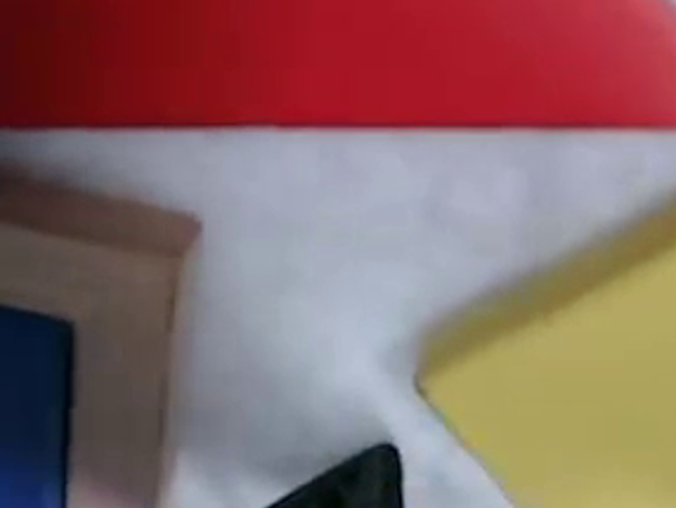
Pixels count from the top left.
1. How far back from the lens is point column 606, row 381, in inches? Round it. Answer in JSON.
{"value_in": 4}
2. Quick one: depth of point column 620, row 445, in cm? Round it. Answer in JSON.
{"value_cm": 10}
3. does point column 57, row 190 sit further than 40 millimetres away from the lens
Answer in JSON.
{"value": true}
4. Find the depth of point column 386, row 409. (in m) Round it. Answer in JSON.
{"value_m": 0.11}
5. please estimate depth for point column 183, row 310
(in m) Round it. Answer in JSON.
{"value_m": 0.11}
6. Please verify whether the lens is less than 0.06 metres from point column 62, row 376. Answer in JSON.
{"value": false}
